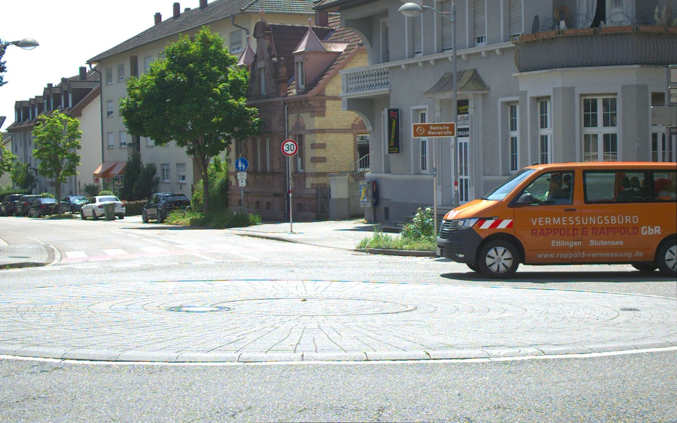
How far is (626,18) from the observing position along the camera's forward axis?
34.2 meters

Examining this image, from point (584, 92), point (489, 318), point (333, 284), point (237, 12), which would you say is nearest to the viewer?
point (489, 318)

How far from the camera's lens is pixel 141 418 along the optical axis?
743cm

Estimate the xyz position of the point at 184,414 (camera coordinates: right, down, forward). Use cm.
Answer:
(-95, 129, 756)

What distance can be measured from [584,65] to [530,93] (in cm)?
344

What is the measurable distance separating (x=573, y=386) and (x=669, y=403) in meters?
0.74

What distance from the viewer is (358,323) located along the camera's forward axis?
12.3 meters

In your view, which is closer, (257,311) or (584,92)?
(257,311)

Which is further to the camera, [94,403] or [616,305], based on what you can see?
[616,305]

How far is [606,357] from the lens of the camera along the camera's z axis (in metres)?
9.75

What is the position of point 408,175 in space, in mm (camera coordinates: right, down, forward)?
(2561, -1100, 42628)

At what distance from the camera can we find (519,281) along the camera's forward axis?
19749 mm

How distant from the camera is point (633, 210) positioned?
20047 mm

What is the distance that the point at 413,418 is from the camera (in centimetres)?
742

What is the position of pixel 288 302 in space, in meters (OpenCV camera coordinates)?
(-0.59, 1.17, 14.82)

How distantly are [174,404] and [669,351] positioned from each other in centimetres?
458

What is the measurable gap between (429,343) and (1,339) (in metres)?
3.80

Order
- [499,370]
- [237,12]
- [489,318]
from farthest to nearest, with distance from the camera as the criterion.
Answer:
[237,12]
[489,318]
[499,370]

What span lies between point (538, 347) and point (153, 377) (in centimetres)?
341

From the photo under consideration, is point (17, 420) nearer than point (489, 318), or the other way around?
point (17, 420)

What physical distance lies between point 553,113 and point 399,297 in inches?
759

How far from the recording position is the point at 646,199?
2065 centimetres

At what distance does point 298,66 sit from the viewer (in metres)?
57.1
